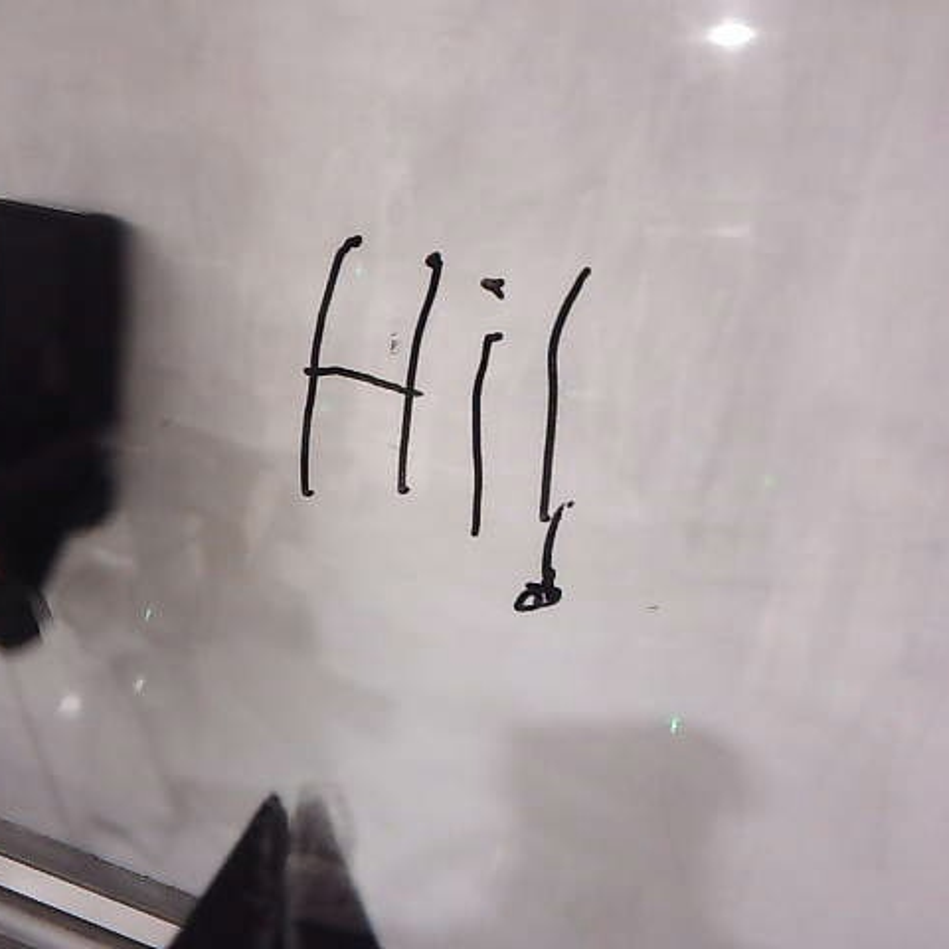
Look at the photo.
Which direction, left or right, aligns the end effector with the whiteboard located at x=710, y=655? Right
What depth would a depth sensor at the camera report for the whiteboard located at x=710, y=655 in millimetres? 305 mm
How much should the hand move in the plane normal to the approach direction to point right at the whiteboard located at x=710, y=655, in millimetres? Right by 122 mm, down by 130 mm
